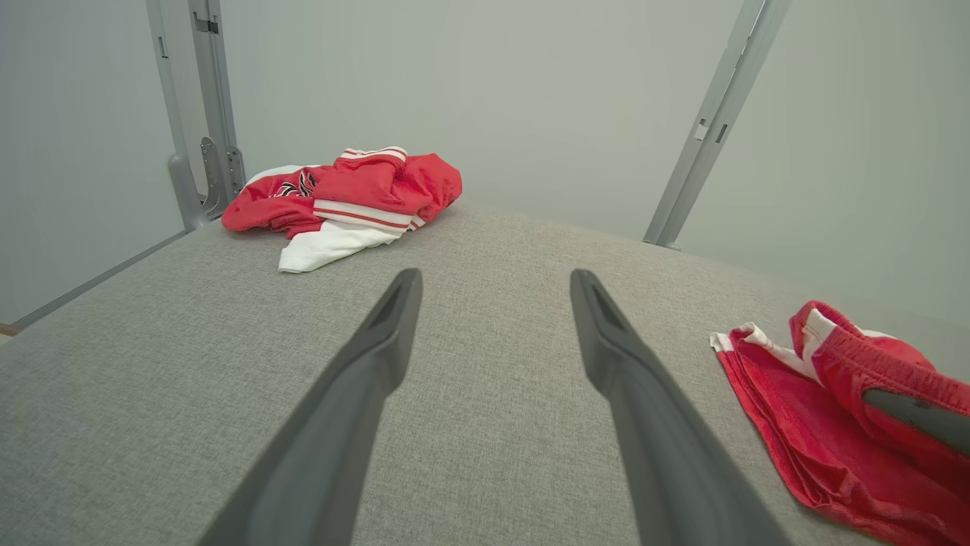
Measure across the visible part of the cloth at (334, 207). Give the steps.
Real size ≈ 20.6 cm
Edges: (265, 227), (459, 173)
Apparent size = √((459 - 265)² + (227 - 173)²) = 201 px
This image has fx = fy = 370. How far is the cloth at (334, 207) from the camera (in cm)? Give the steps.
Distance from the camera = focal length · real size / apparent size = 370 · 20.6 / 201 = 37.9 cm
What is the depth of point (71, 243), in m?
0.566
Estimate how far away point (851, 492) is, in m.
0.186
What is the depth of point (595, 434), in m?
0.223
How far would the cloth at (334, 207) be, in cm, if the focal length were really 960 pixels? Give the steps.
Distance from the camera = focal length · real size / apparent size = 960 · 20.6 / 201 = 98.4 cm
